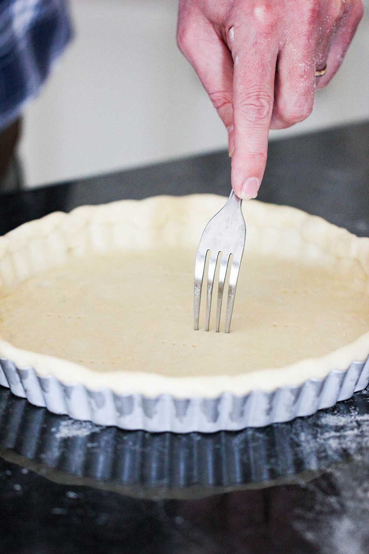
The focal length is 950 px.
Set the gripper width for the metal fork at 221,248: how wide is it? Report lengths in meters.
0.02m
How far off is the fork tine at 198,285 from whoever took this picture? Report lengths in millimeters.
487mm
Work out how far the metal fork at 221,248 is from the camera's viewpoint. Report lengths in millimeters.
486mm
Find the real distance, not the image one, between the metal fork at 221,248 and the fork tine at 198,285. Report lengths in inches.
1in
